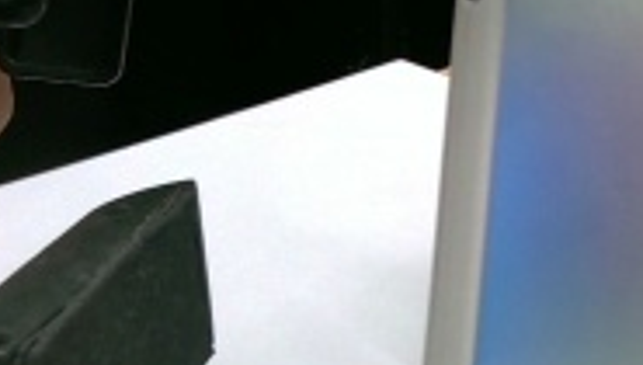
**Question:** depth of the point at (189, 154)
Report lengths in millimeters. Use a full sentence.
**Answer:** The camera is separated from the point at (189, 154) by 489 mm.

**Question:** What distance separates the point at (290, 50) from the camera? Report lengths in millimeters. Use a full sentence.
**Answer:** The distance between the lens and the point at (290, 50) is 1610 mm.

**Question:** how far is it the point at (498, 15) to the point at (460, 140)
Report lengths in millimeters. Use a full sentence.
**Answer:** The real-world distance between the point at (498, 15) and the point at (460, 140) is approximately 16 mm.

**Question:** how far is the point at (491, 8) from the point at (189, 154) in real life
Report lengths in millimeters. Use a full sentence.
**Answer:** Measured in 3D, the distance from the point at (189, 154) to the point at (491, 8) is 413 mm.

**Question:** Who is nearer to the camera, the point at (248, 147) or the point at (460, 140)? Use a full sentence.
**Answer:** From the camera's viewpoint, the closer of the point at (248, 147) and the point at (460, 140) is the point at (460, 140).

**Question:** Identify whichever of the point at (286, 304) and the point at (498, 15) lies farther from the camera. Use a full sentence.
**Answer:** Checking the point at (286, 304) against the point at (498, 15), the farther from the camera turns out to be the point at (286, 304).

**Question:** In this picture, how far from the camera is the point at (491, 8)? Report lengths in millimeters. Use a full sentence.
**Answer:** The point at (491, 8) appears at a camera distance of 88 mm.

